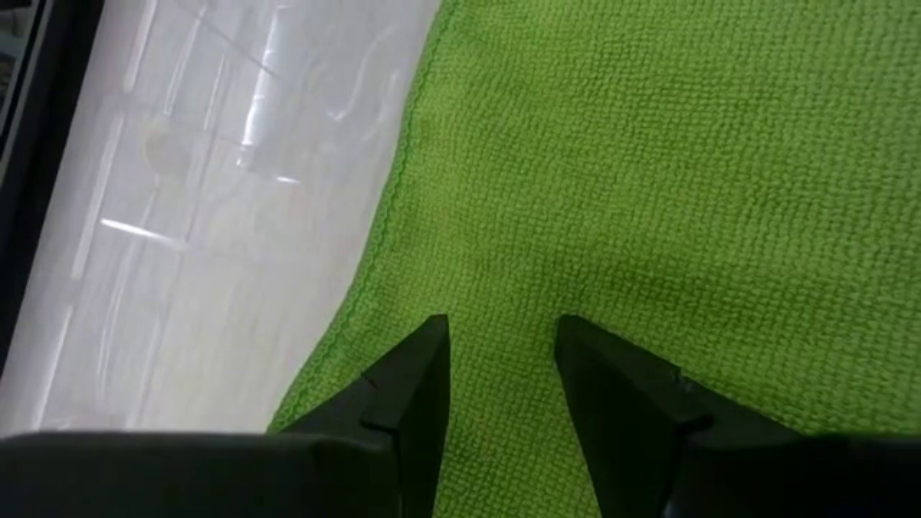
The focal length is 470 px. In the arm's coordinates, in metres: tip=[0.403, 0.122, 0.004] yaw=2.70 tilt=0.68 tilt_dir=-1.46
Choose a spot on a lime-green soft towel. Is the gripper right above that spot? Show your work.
Lime-green soft towel: pixel (649, 171)
Going straight down, the gripper lands at: (517, 346)
Error right in the picture ≈ 0.034 m
Error up in the picture ≈ 0.041 m
Picture right, in the arm's axes = (cos(yaw), sin(yaw)) = (cos(2.70), sin(2.70)) = (-0.904, 0.427)
Picture up, in the arm's axes = (-sin(yaw), cos(yaw)) = (-0.427, -0.904)
Move = error right × picture right + error up × picture up = 0.034 × (-0.904, 0.427) + 0.041 × (-0.427, -0.904) = (-0.048, -0.023) m
New position = tip + move = (0.403, 0.122) + (-0.048, -0.023) = (0.355, 0.099) m
Length of the move = √((-0.048)² + (-0.023)²) = 0.053 m
Lined up (within 0.02 m)? 0.053 ≥ 0.02, so no
